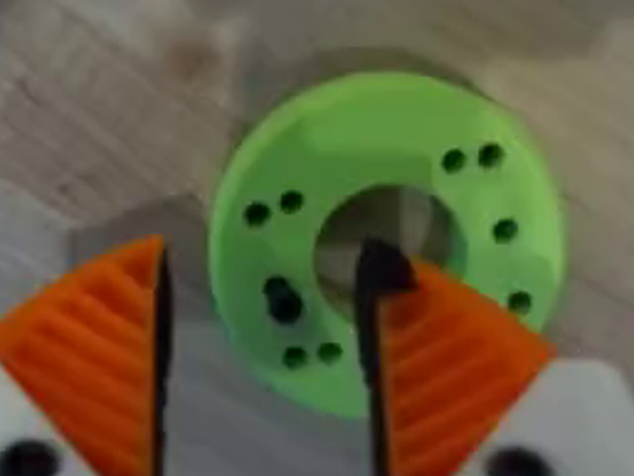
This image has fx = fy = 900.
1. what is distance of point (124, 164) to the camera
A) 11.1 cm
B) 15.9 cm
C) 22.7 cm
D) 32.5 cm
C) 22.7 cm
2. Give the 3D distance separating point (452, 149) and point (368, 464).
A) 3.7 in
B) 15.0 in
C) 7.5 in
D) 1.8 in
A) 3.7 in
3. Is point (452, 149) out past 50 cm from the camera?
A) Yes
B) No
B) No
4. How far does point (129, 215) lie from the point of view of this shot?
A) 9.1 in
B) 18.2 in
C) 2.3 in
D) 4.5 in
A) 9.1 in
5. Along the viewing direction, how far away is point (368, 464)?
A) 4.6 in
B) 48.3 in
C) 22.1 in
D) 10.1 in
D) 10.1 in
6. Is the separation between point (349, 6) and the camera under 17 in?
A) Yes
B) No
A) Yes
